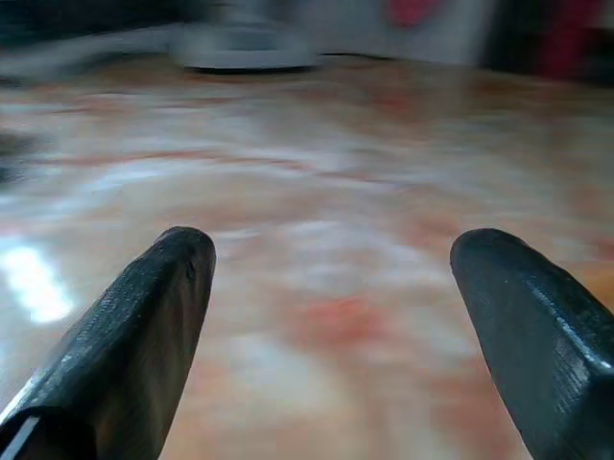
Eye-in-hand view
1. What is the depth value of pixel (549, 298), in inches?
It's about 2.6in away.
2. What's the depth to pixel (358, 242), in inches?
Maybe 11.4in.
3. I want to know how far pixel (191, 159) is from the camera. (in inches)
Roughly 15.4in from the viewpoint.
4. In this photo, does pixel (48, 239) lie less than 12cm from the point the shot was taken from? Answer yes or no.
No.
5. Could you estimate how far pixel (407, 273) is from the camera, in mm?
I'd estimate 265mm.
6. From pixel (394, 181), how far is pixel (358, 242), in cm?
I'd say 10.6cm.
